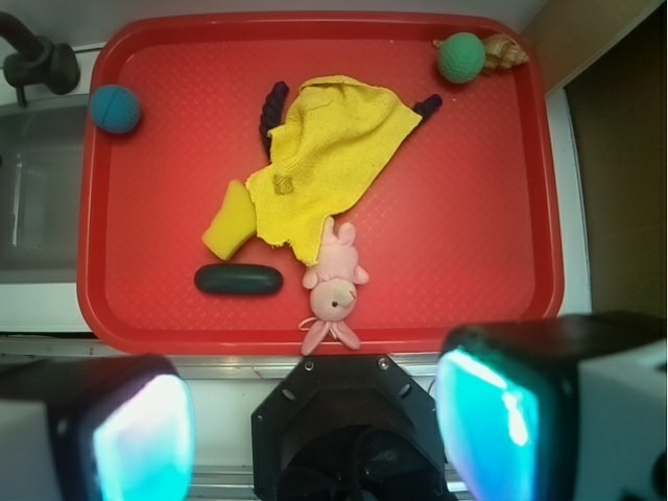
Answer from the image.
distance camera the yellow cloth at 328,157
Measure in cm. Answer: 28.3 centimetres.
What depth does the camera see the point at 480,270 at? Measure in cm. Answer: 30.4 centimetres.
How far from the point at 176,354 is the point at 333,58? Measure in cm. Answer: 30.5 centimetres.
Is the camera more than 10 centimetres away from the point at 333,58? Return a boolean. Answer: True
